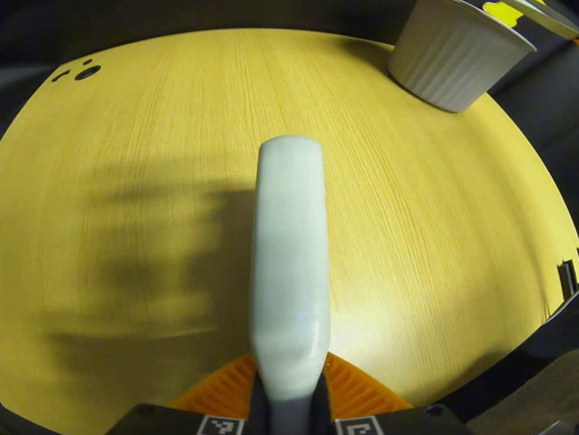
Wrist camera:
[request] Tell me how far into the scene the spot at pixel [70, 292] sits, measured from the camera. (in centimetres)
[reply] roughly 16.4 centimetres
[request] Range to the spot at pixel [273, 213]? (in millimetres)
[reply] roughly 113 millimetres
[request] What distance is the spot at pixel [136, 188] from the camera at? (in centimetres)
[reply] roughly 21.4 centimetres
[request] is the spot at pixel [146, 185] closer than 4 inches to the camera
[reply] no
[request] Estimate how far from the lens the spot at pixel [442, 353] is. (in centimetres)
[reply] roughly 19.0 centimetres
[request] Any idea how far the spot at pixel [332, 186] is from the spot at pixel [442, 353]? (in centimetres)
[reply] roughly 21.9 centimetres
